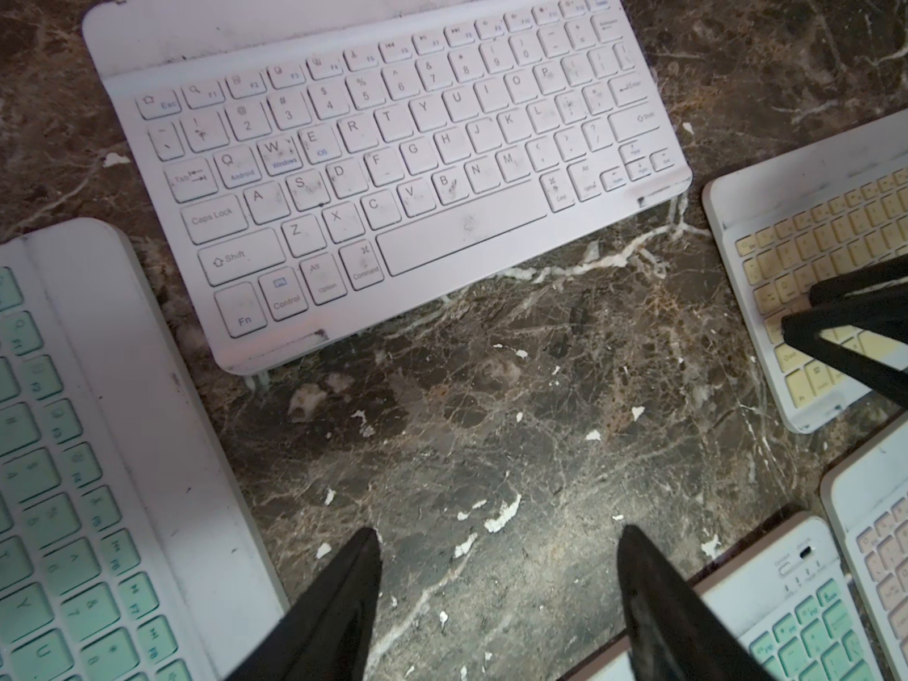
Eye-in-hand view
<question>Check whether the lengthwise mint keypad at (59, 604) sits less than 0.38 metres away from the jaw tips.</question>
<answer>yes</answer>
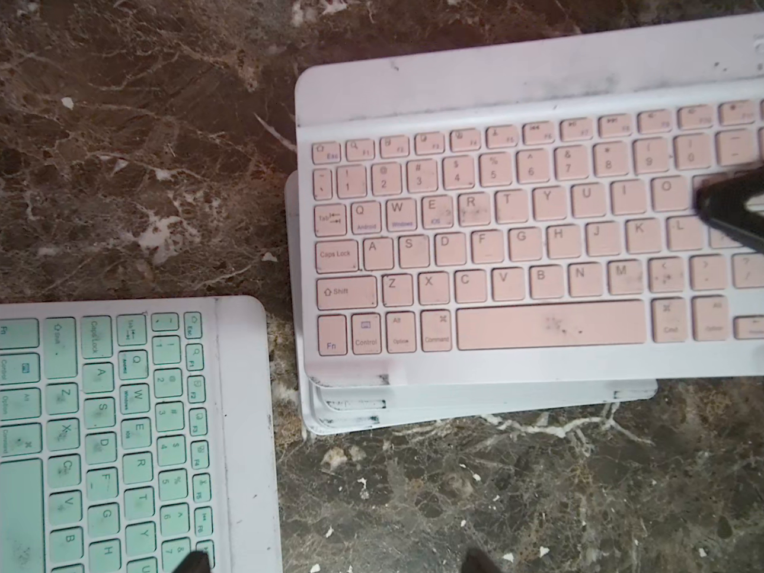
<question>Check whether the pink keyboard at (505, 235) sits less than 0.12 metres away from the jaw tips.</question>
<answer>no</answer>
